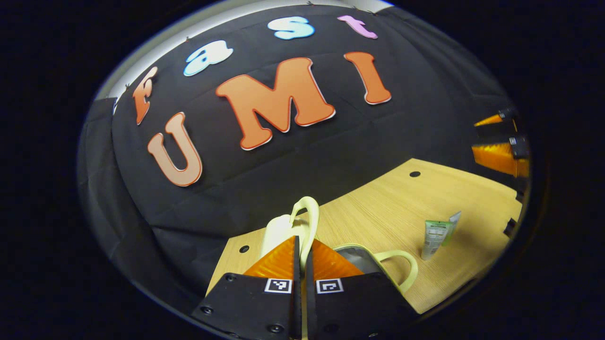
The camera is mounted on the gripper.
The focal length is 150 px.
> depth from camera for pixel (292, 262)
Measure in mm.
88 mm
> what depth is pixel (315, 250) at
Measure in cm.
10.6 cm
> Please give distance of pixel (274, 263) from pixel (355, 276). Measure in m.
0.055 m
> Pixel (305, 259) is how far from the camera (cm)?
9.3 cm
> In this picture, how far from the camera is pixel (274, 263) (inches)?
3.4 in
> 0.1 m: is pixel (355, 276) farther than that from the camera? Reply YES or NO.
NO
